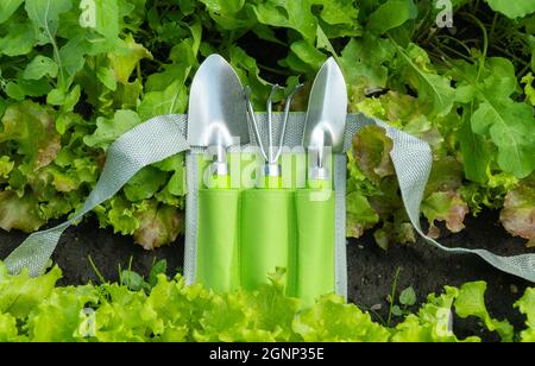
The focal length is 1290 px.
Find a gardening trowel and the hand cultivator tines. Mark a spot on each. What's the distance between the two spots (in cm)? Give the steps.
Gardening trowel: pixel (325, 119), depth ≈ 138.2 cm
Hand cultivator tines: pixel (271, 147), depth ≈ 138.8 cm
Gap across the image ≈ 6.5 cm
Depth gap = 138.8 - 138.2 = 0.6 cm
Straight-line distance = sqrt(gap across the image^2 + depth gap^2) = sqrt(6.5^2 + 0.6^2) = 6.5 cm
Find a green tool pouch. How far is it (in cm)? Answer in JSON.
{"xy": [268, 227], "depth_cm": 134.7}
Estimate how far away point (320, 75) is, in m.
1.38
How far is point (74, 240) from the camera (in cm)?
143.1
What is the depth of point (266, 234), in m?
1.35
